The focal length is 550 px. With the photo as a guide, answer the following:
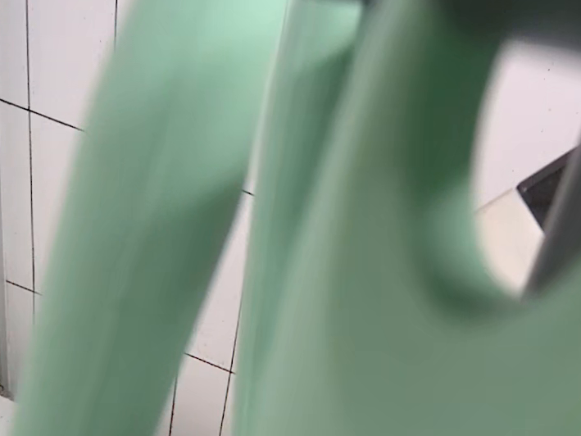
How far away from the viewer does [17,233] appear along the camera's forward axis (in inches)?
22.15

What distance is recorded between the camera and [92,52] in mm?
485

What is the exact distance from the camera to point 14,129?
53.1 cm

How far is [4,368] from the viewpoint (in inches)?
24.40
